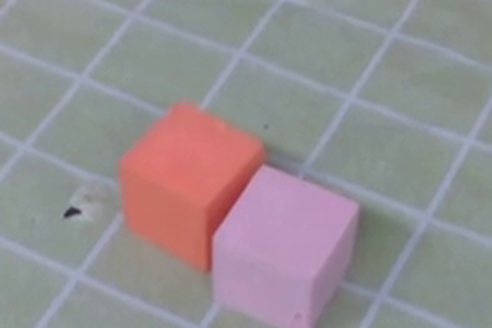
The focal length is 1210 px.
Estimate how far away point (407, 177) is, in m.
0.44
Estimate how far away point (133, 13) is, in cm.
49.0
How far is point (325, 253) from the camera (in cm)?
37.8
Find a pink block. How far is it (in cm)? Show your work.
Position in the image: (285, 239)
Opposite edges: (252, 315), (311, 184)
Apparent size = √((311 - 252)² + (315 - 184)²) = 144 px
Real size ≈ 4.7 cm
Depth = focal length × real size / apparent size = 1210 × 4.7 / 144 = 39.5 cm
